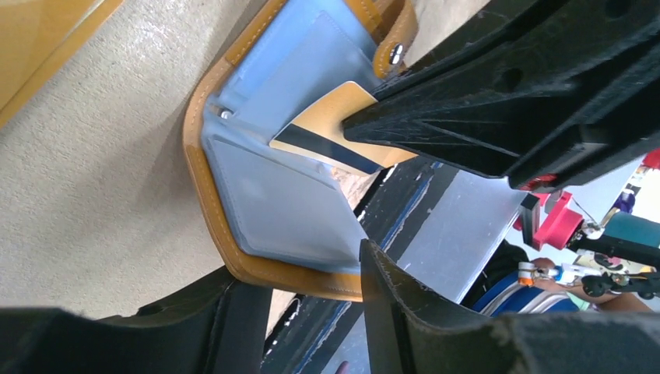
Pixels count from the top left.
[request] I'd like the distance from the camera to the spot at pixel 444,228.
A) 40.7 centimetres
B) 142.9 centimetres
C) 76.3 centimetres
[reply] A
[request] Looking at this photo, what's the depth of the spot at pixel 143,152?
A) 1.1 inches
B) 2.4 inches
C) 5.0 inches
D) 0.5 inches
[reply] C
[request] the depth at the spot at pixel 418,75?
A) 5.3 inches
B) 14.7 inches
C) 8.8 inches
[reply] A
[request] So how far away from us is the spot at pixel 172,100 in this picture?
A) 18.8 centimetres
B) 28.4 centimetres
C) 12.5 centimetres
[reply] C
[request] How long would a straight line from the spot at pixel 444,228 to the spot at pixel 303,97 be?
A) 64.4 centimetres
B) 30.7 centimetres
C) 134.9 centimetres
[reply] B
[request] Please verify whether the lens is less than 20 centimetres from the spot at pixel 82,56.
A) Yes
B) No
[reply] A
